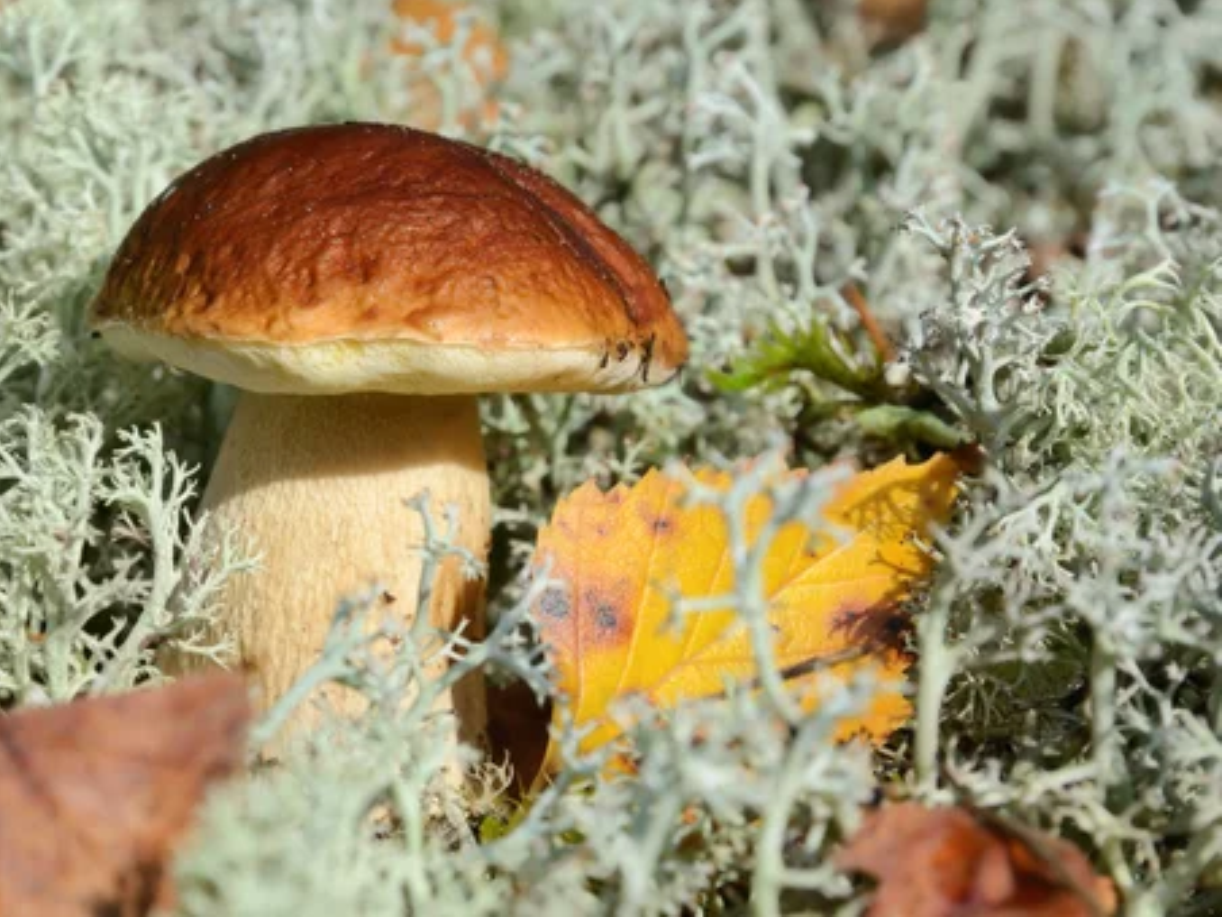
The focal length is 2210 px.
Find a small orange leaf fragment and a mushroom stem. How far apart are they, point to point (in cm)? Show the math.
Small orange leaf fragment: at (693, 563), depth ≈ 26.6 cm
Mushroom stem: at (344, 526), depth ≈ 27.0 cm
Difference across the image ≈ 4.2 cm
Depth difference = 27.0 - 26.6 = 0.4 cm
Total distance = sqrt(difference across the image^2 + depth difference^2) = sqrt(4.2^2 + 0.4^2) = 4.2 cm
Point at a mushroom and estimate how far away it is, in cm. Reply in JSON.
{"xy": [371, 358], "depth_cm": 24.3}
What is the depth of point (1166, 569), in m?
0.232
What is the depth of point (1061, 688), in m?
0.256
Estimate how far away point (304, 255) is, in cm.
24.6
